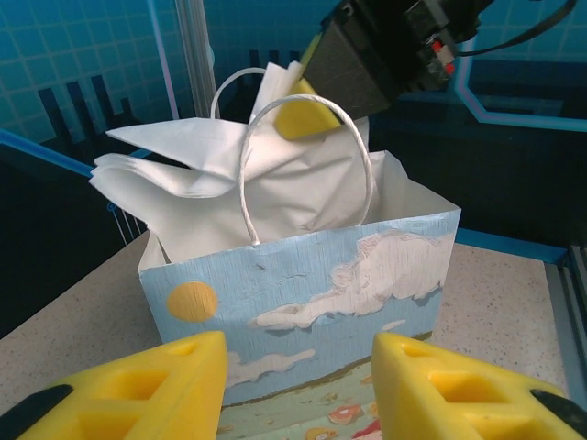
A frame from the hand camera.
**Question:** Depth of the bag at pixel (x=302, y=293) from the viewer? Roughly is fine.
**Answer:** 236 millimeters

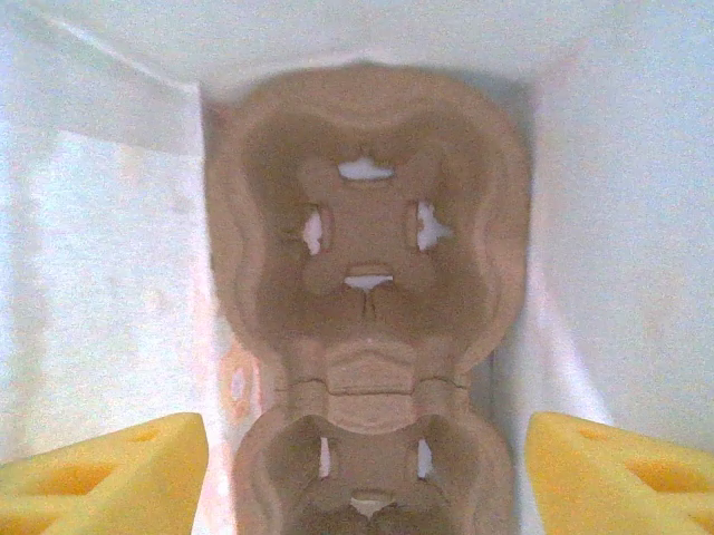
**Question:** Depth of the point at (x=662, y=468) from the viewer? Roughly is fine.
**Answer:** 70 millimeters

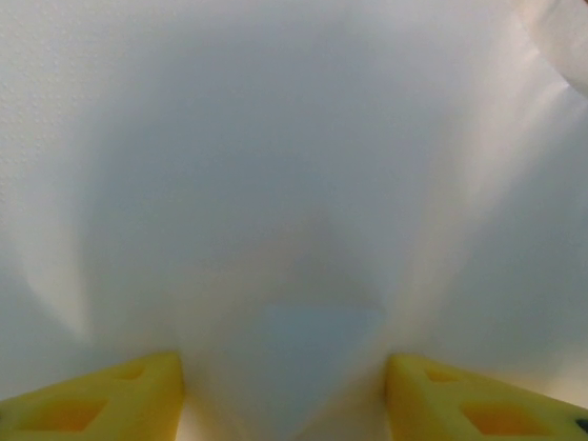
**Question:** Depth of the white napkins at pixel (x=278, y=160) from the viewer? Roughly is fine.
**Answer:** 84 millimeters

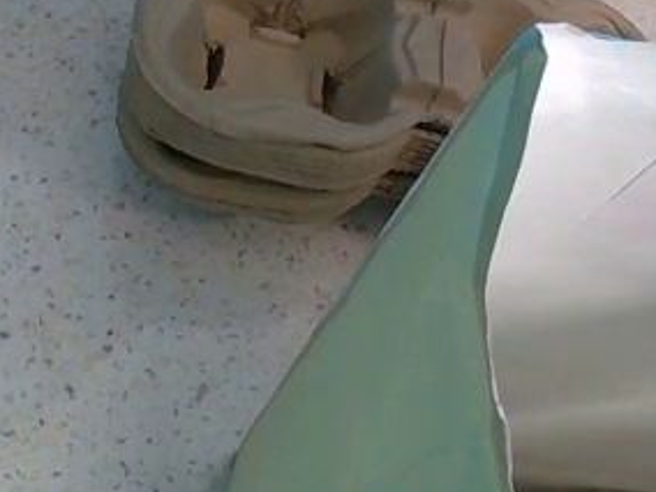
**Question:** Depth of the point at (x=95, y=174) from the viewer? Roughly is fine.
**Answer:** 385 millimeters

